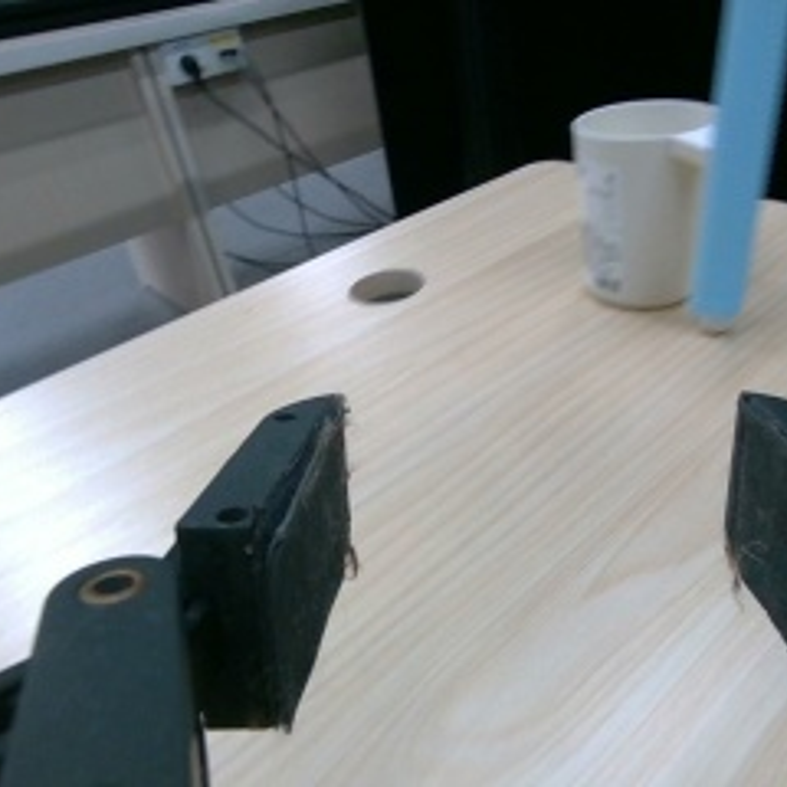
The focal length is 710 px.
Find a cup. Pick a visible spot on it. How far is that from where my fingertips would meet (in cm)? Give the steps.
Where the fingertips would meet: pixel (550, 434), depth ~ 11.2 cm
Cup: pixel (641, 139), depth ~ 33.7 cm
Ahead = object depth - fingertip depth = 33.7 - 11.2 = 22.5 cm
Right of the fingertips ~ 6.5 cm
Down from the fingertips ~ -12.7 cm
Total distance = sqrt(ahead**2 + right**2 + down**2) = sqrt(22.5**2 + 6.5**2 + (-12.7)**2) = 26.6 cm
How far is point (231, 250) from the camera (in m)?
1.97
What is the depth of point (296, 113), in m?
1.53
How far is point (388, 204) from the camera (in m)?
1.78
